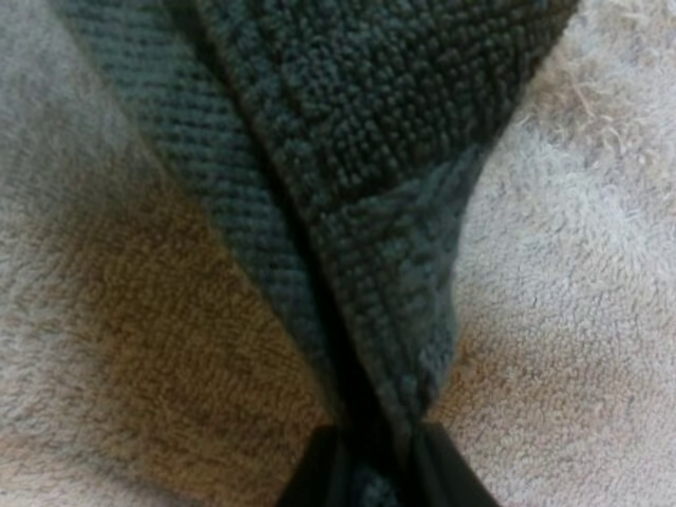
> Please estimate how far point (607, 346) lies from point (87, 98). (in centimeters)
They're about 15.6 cm apart.
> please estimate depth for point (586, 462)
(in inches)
It's roughly 7.9 in from the lens.
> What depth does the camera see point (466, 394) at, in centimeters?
Estimated at 18.7 cm.
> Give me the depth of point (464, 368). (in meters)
Somewhere near 0.186 m.
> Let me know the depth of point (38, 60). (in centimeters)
Its depth is about 14.6 cm.
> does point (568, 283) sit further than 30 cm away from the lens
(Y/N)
N
